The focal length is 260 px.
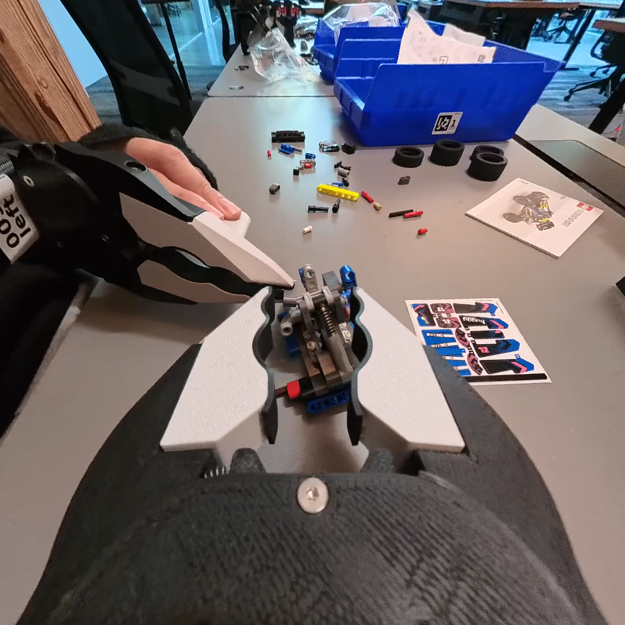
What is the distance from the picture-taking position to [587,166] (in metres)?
0.403

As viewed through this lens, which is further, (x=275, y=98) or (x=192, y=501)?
(x=275, y=98)

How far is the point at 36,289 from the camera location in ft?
0.796

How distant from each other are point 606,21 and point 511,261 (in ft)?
7.263

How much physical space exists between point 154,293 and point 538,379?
0.279 meters

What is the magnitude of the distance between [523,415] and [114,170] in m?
0.276

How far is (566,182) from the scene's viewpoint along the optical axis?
37.0 centimetres

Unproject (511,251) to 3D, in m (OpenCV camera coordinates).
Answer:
(0.209, -0.064, 0.275)

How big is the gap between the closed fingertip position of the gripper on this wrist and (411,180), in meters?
0.307

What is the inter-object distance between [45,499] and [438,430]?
0.202 m

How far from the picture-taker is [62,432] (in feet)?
0.526

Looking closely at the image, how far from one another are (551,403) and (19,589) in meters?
0.307

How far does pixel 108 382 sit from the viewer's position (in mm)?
180

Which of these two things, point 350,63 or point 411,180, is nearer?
point 411,180

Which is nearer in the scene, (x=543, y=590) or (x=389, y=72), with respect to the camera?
(x=543, y=590)

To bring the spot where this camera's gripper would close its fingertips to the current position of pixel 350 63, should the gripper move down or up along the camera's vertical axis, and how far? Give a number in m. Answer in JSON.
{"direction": "up", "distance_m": 0.454}

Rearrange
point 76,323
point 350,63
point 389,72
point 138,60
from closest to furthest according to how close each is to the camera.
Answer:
point 76,323 → point 389,72 → point 350,63 → point 138,60

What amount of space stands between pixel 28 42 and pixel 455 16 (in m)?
3.694

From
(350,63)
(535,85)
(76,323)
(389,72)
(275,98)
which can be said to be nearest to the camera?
(76,323)

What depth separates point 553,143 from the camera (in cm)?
45.8

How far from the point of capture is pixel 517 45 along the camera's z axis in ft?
8.077

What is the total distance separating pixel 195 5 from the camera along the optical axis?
484.8cm

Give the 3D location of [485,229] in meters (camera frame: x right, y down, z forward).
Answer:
(0.198, -0.095, 0.300)

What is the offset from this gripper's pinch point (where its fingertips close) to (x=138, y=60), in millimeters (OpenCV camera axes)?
(-640, -911, 810)

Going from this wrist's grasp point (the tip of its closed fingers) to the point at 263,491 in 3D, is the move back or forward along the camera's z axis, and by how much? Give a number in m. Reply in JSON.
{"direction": "back", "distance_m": 0.103}

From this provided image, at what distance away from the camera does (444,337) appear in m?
0.208

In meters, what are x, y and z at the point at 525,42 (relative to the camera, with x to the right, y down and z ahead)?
(1.975, -2.504, 2.435)
